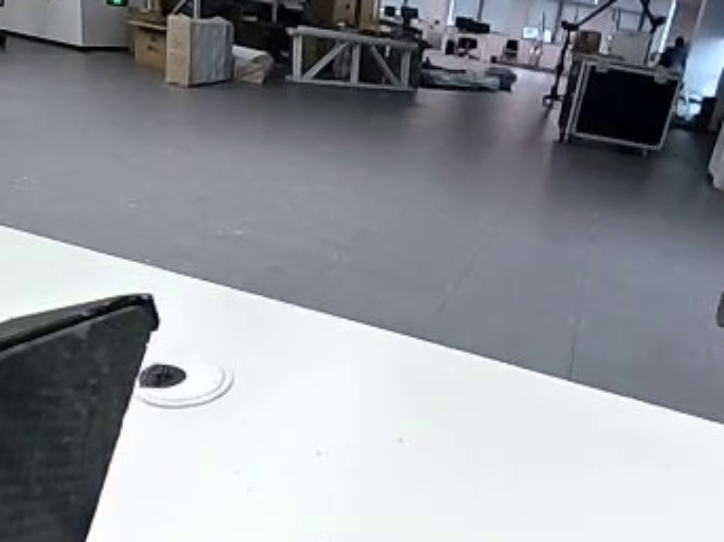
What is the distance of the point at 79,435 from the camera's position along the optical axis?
84mm

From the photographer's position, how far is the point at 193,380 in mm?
424

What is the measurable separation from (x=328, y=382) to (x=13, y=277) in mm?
270

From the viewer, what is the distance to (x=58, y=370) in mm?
79

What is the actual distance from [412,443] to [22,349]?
0.335 m

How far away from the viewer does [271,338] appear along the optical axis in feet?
1.590

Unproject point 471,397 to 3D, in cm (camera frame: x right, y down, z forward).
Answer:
(7.7, 8.8, 44.0)

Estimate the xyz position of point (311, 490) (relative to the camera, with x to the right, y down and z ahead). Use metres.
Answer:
(-0.026, 0.117, 0.344)

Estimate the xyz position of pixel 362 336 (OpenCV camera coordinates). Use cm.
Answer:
(0.1, 5.2, 50.5)

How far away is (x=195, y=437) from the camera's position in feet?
1.225

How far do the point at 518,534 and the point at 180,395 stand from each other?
21.7 centimetres

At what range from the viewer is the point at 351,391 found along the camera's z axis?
1.421 feet

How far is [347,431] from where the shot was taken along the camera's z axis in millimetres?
394

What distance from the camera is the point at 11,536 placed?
0.072m

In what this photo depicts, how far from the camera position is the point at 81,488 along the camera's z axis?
8.4cm

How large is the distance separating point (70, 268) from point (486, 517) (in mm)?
396
